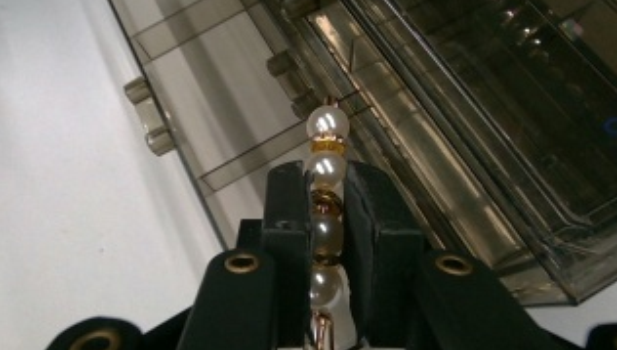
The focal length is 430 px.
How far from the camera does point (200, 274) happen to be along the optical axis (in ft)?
0.62

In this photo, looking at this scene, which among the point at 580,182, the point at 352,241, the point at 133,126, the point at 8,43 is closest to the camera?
the point at 352,241

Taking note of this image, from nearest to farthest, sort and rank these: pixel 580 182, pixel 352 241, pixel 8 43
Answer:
pixel 352 241, pixel 580 182, pixel 8 43

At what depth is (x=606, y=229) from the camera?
3.40 inches

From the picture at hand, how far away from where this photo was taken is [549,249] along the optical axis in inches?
3.41

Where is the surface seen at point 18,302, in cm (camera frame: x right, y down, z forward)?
(-13.5, 5.9, 18.9)

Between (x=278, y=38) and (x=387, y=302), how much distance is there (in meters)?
0.17

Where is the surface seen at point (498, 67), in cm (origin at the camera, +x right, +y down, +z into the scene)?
(9.1, -5.2, 20.8)

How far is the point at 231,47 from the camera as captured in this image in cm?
22.8

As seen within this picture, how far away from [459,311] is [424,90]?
0.182ft

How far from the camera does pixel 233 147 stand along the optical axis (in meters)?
0.21

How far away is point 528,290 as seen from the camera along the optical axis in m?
0.10

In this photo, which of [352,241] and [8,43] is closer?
[352,241]

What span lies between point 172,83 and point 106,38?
5.4cm

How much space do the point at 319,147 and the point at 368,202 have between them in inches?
0.82

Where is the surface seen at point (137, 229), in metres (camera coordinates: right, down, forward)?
(-0.082, 0.026, 0.198)

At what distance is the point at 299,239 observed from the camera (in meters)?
0.07

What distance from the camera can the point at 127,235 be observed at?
0.20 meters

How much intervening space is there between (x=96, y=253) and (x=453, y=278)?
17.7 cm

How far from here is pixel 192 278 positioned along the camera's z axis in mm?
189

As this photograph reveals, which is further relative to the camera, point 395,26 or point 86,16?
point 86,16

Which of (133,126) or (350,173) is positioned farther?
(133,126)

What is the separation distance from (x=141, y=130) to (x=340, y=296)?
163 millimetres
